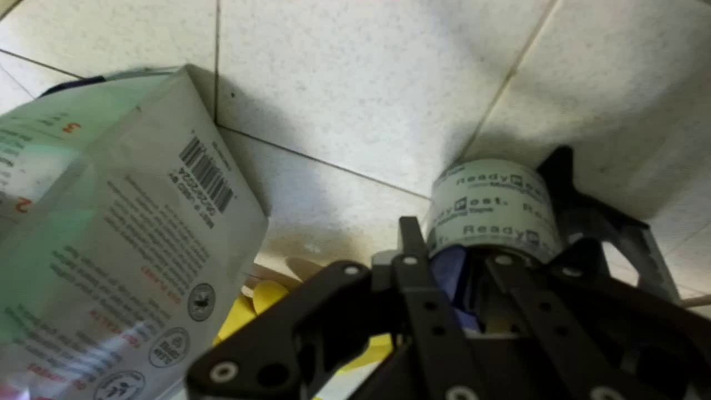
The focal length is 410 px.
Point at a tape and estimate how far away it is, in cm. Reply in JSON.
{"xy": [491, 202], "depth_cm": 14.8}
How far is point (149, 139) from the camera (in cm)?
14.5
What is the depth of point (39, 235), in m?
0.121
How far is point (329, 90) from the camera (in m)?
0.164
